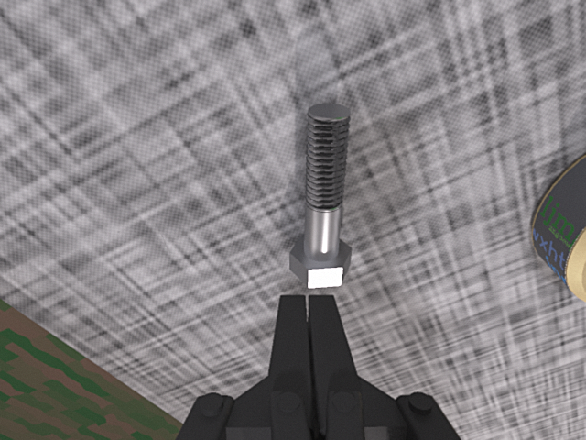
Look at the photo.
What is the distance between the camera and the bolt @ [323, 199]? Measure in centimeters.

Looks like 15.8 centimeters.

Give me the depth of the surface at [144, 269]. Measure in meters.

The surface at [144, 269] sits about 0.194 meters away.

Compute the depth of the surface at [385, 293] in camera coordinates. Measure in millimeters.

Approximately 223 millimeters.

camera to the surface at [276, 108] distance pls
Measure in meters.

About 0.154 meters from the camera.

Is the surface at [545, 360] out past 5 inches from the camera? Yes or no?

Yes

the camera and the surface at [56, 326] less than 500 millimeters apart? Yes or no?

Yes

